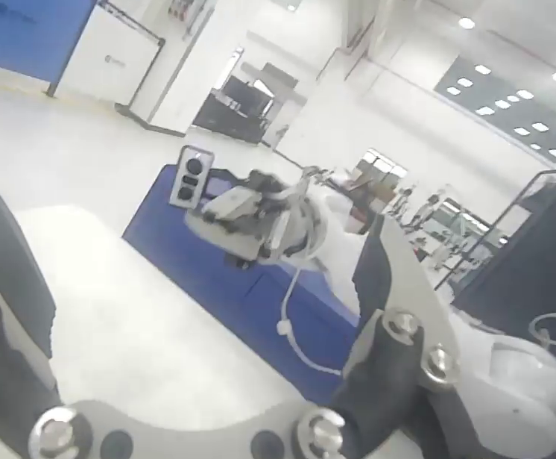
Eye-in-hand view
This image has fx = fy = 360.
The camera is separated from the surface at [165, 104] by 169 inches.
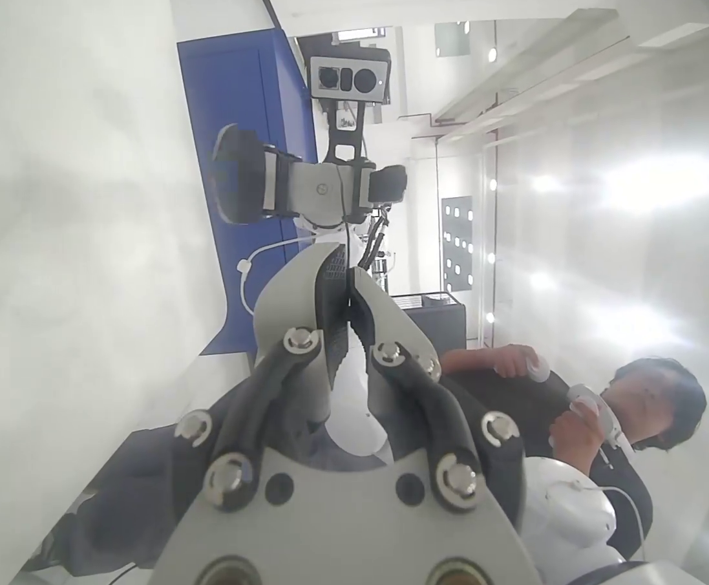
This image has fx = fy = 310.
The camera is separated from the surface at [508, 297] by 258 inches.
